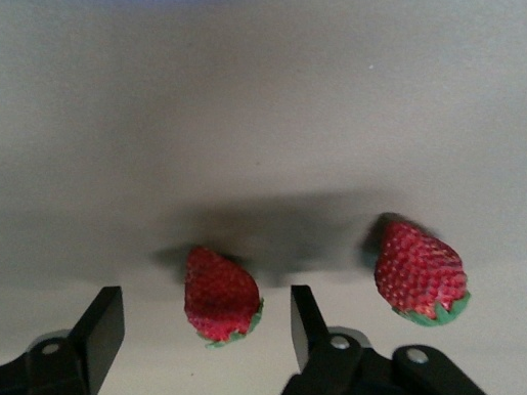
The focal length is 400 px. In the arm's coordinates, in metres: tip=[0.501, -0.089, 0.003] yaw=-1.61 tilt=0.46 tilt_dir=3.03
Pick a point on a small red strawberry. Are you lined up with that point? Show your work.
Small red strawberry: at (420, 273)
Going straight down, the gripper lands at: (206, 301)
Gap right in the image: about 0.076 m
Gap up in the image: about 0.031 m
Image right, in the arm's axes = (cos(yaw), sin(yaw)) = (cos(-1.61), sin(-1.61)) = (-0.039, -0.999)
Image up, in the arm's axes = (-sin(yaw), cos(yaw)) = (0.999, -0.039)
Move = gap right * image right + gap up * image up = 0.076 * (-0.039, -0.999) + 0.031 * (0.999, -0.039) = (0.028, -0.077) m
New position = tip + move = (0.501, -0.089) + (0.028, -0.077) = (0.529, -0.166) m
Length of the move = sqrt(0.028^2 + (-0.077)^2) = 0.082 m
Lined up (within 0.02 m)? 0.082 >= 0.02, so no
